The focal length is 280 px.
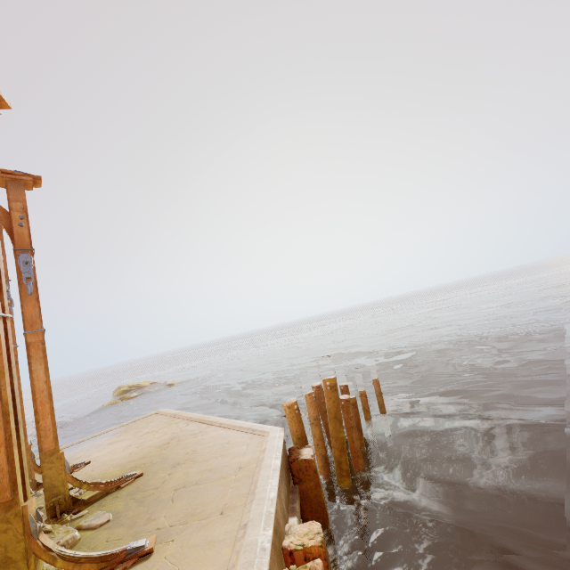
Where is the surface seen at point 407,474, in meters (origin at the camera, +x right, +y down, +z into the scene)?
(2.95, 4.57, 6.88)

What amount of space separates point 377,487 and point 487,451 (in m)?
2.93

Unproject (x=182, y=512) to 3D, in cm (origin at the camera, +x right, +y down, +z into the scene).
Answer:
(-117, 258, 324)

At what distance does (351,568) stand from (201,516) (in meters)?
3.45

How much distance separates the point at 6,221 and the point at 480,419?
39.6ft

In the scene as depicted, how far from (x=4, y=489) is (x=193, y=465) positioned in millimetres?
2424

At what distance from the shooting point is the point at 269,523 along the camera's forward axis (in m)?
2.68

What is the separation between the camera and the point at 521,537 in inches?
181

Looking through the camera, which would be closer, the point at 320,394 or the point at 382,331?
the point at 320,394

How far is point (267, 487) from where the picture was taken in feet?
10.6

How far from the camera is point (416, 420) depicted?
9.55 metres

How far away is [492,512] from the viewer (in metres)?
5.20

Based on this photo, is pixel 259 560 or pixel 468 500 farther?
pixel 468 500

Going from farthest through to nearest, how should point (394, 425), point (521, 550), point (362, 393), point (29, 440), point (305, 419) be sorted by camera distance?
point (29, 440) → point (305, 419) → point (394, 425) → point (362, 393) → point (521, 550)

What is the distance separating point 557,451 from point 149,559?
8.35 m

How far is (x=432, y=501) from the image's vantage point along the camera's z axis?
5805 mm

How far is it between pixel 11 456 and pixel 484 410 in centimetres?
1131

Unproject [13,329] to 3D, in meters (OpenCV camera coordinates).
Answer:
(-4.86, 0.81, 5.11)

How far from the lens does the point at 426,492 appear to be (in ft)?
20.1

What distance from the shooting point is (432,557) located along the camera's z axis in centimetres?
462

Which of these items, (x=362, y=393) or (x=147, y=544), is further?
(x=362, y=393)

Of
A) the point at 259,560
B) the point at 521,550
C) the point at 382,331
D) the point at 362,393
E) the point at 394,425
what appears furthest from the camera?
the point at 382,331

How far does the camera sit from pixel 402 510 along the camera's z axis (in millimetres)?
5766
